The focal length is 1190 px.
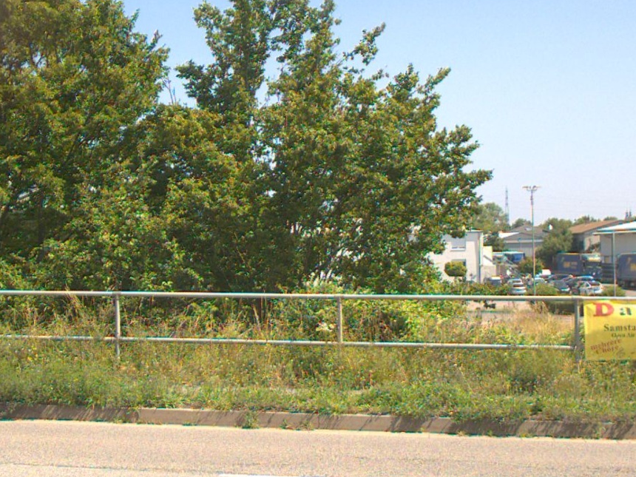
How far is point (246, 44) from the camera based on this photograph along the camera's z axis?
19.2m

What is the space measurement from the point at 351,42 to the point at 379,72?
1062 mm

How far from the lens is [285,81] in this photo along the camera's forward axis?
19.7 metres

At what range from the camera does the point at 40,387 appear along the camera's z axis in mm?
13008

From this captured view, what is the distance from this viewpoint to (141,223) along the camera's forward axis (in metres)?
17.6

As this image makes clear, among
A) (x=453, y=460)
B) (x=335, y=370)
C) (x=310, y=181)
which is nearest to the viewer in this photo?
(x=453, y=460)

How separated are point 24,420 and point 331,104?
325 inches

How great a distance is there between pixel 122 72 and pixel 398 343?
6992mm

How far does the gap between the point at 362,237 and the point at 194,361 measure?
6.37 meters

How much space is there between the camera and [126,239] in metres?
18.1

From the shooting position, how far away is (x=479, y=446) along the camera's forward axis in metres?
11.3

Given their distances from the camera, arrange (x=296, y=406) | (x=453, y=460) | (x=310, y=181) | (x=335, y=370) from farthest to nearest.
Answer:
1. (x=310, y=181)
2. (x=335, y=370)
3. (x=296, y=406)
4. (x=453, y=460)

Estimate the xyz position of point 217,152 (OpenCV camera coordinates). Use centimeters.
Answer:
(-149, -122, 1776)

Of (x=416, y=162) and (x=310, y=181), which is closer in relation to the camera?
(x=310, y=181)

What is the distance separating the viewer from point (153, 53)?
2099 centimetres

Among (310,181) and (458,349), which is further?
(310,181)

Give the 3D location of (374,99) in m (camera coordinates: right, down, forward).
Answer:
(0.84, -2.00, 18.26)

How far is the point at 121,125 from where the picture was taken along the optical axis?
1954 centimetres

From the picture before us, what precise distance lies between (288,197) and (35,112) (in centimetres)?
441

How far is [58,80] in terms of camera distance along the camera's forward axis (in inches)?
773

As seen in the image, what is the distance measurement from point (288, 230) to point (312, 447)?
25.2ft

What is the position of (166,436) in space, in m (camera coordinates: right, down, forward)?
(-1.47, 1.83, 11.48)

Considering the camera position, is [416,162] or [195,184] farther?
[416,162]
